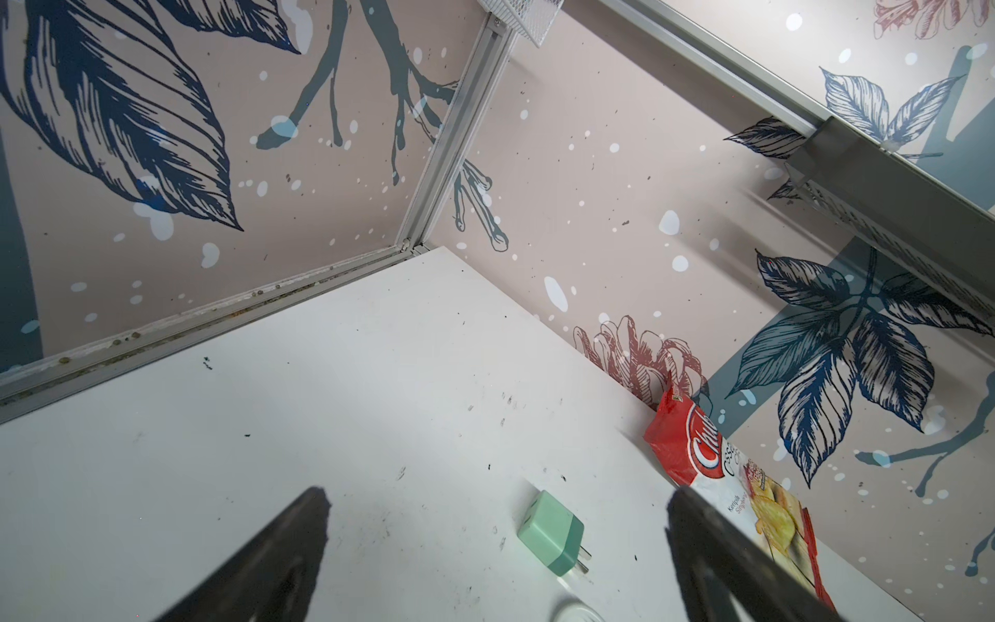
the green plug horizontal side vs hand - right
